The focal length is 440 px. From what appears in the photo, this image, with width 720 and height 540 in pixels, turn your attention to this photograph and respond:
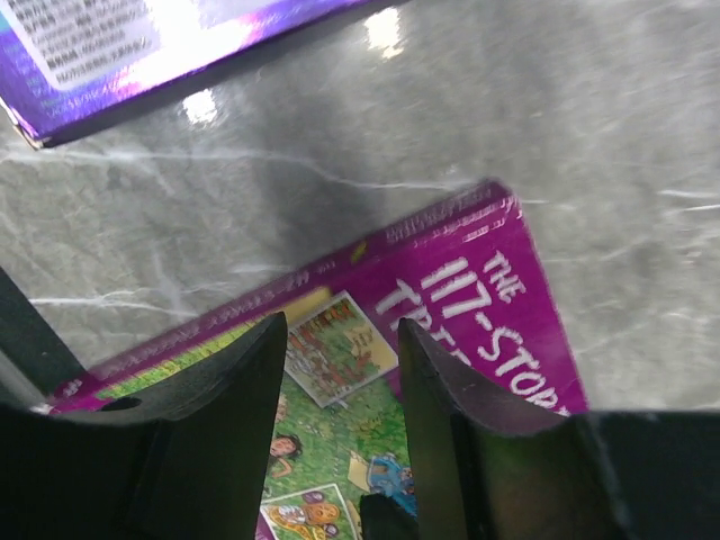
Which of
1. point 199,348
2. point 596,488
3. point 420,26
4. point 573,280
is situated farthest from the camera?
point 573,280

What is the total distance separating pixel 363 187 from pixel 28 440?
0.441ft

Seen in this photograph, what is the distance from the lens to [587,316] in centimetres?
20.1

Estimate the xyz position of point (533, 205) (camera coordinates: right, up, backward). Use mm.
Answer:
(69, 26, -172)

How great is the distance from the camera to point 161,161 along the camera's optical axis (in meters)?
0.149

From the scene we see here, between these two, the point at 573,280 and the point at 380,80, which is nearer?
the point at 380,80

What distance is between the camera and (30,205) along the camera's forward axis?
15.1cm

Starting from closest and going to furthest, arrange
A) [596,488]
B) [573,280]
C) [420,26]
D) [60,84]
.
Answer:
[596,488] < [60,84] < [420,26] < [573,280]

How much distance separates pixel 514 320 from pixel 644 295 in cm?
8.3

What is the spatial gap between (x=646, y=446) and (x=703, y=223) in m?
0.200

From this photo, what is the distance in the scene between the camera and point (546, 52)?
0.476 feet

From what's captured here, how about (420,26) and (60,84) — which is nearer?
(60,84)

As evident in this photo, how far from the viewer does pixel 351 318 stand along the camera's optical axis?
159mm

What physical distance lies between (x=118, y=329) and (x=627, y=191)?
21.3 cm

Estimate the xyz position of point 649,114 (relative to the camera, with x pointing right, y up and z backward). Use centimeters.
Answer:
(10.6, 5.8, -15.9)

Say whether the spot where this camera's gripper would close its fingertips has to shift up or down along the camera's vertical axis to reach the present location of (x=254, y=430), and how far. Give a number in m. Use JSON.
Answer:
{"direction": "down", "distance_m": 0.020}

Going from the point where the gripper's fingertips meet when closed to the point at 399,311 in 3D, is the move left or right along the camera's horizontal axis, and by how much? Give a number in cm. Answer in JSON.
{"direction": "right", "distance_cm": 2.1}

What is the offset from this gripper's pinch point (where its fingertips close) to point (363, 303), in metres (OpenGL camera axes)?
(0.008, 0.007, -0.007)

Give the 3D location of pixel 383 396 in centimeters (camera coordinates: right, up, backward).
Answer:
(1.0, -4.9, -17.5)

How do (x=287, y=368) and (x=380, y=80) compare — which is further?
(x=287, y=368)

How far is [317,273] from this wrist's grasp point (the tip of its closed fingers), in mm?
24

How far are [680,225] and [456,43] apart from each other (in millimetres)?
125

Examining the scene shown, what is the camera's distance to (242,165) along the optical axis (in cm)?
15.2

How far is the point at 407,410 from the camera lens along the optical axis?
0.121m

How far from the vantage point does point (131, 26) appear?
0.095 m

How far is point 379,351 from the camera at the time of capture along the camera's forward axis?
165 millimetres

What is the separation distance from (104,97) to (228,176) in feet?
0.176
